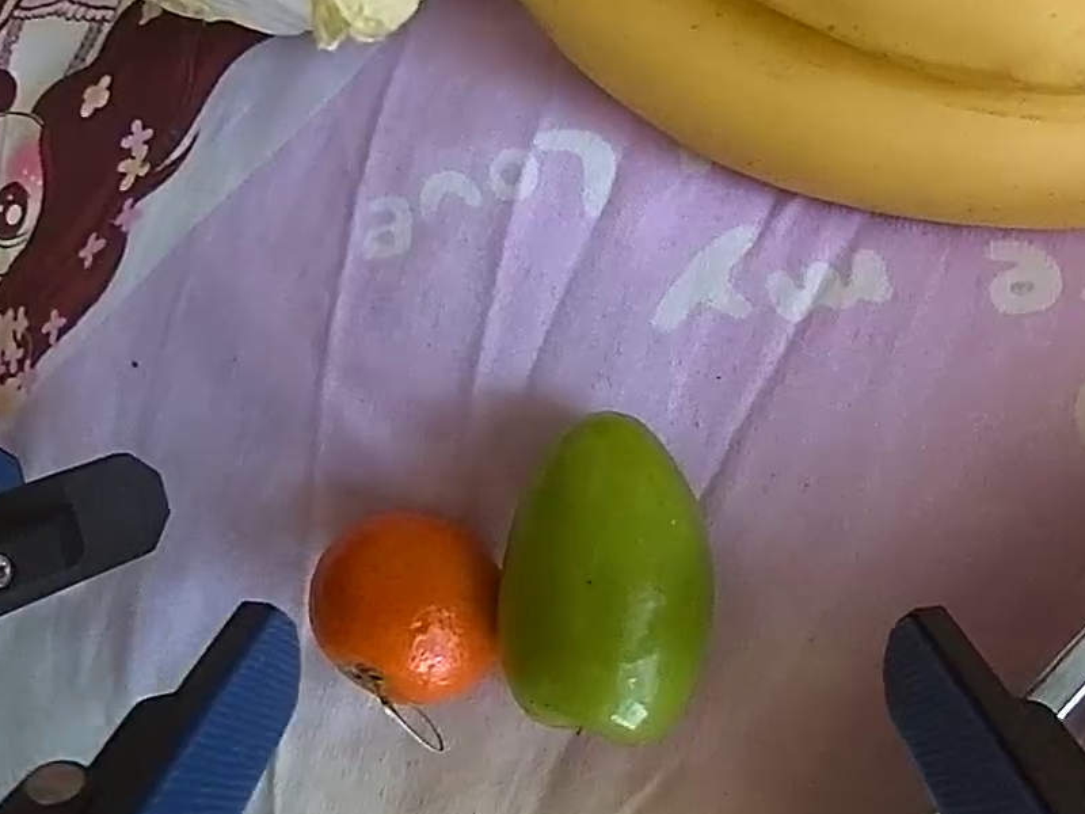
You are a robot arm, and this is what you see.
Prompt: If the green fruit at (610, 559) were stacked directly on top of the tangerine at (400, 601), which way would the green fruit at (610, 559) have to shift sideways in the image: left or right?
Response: Left

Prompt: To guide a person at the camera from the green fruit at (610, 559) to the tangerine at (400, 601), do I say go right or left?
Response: Left

